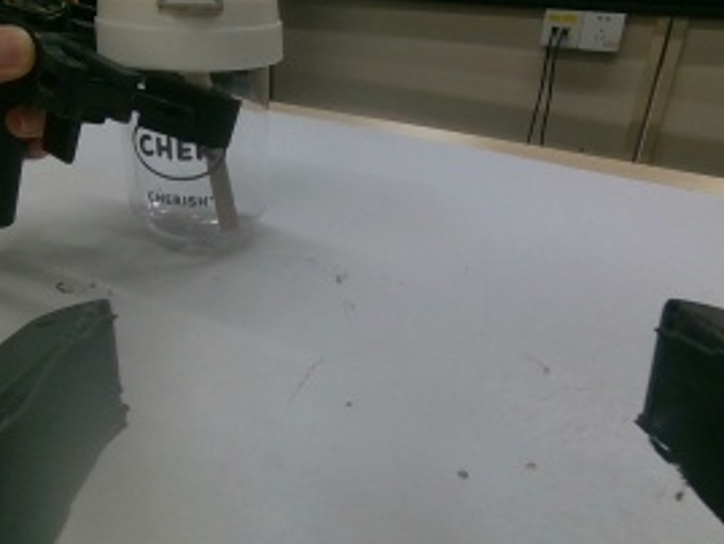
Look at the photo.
* **the surface at (649, 214)-the surface at (647, 289) closer to camera:** the surface at (647, 289)
* **the surface at (300, 12) z-depth:** 161.2 centimetres
* **the surface at (722, 214) depth estimate:** 36.6 centimetres
